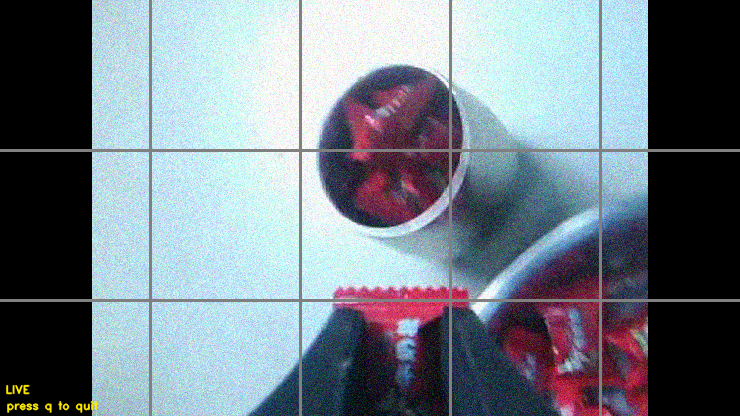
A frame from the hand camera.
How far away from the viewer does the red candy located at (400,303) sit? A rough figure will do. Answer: 11 cm.
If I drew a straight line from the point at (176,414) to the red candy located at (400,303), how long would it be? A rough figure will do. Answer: 29 cm.
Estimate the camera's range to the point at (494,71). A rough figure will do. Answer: 29 cm.
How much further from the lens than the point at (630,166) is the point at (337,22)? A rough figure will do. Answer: 9 cm.
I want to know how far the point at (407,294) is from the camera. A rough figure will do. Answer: 11 cm.
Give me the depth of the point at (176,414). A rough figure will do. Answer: 36 cm.
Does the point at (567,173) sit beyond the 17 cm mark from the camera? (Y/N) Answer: Y.
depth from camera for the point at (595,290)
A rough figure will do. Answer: 24 cm.
